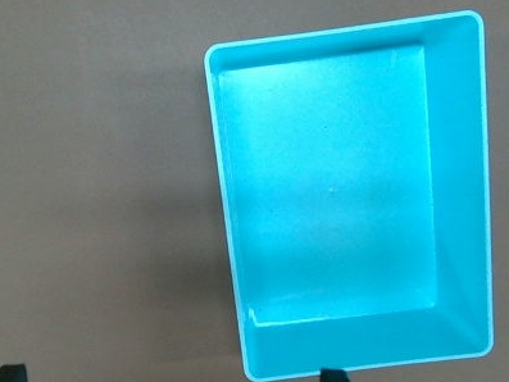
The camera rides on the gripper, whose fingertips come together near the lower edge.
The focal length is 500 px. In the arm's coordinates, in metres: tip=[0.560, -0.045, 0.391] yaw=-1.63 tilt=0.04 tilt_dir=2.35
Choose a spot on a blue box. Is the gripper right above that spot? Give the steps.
Blue box: pixel (351, 128)
Where the gripper would land: (206, 203)
Error right in the image: about 0.158 m
Error up in the image: about 0.079 m
Image right, in the arm's axes = (cos(yaw), sin(yaw)) = (cos(-1.63), sin(-1.63)) = (-0.059, -0.998)
Image up, in the arm's axes = (-sin(yaw), cos(yaw)) = (0.998, -0.059)
Move = error right * image right + error up * image up = 0.158 * (-0.059, -0.998) + 0.079 * (0.998, -0.059) = (0.070, -0.162) m
Target = tip + move = (0.560, -0.045) + (0.070, -0.162) = (0.630, -0.207) m
Distance to move = sqrt(0.070^2 + (-0.162)^2) = 0.176 m
Lined up (within 0.02 m)? 0.176 >= 0.02, so no
